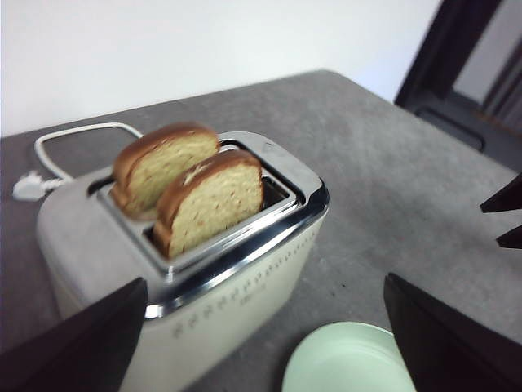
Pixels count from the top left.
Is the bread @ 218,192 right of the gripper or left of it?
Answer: left
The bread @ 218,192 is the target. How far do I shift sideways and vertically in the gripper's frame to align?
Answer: left 0.041 m; down 0.032 m
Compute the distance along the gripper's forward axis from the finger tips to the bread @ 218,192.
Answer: 0.180 m
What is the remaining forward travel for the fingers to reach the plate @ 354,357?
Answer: 0.243 m
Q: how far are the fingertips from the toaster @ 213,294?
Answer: 0.169 m
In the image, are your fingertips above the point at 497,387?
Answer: yes
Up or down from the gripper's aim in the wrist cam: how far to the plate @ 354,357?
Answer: down 0.263 m
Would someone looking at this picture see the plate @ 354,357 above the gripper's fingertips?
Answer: no
